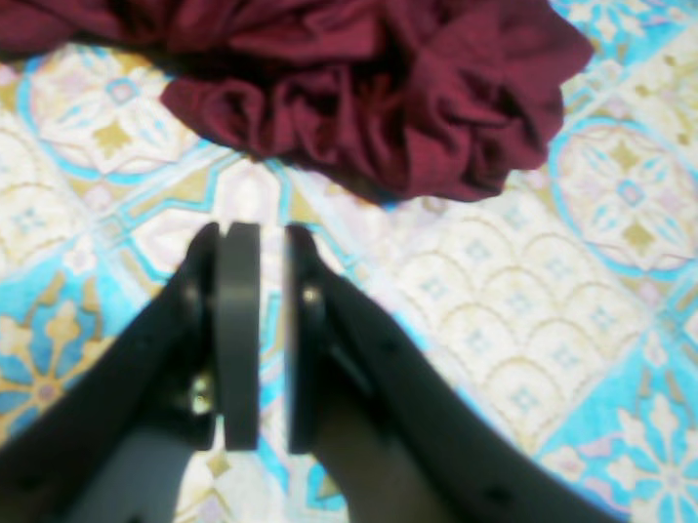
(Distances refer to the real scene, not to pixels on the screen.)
distance between the spot at pixel (175, 40) and the spot at pixel (245, 57) - 29 mm
the spot at pixel (662, 275) observed depth - 275 mm
depth to the spot at pixel (71, 286) - 186 mm
depth at the spot at pixel (175, 40) - 215 mm
viewer distance to the spot at pixel (477, 465) - 62 mm
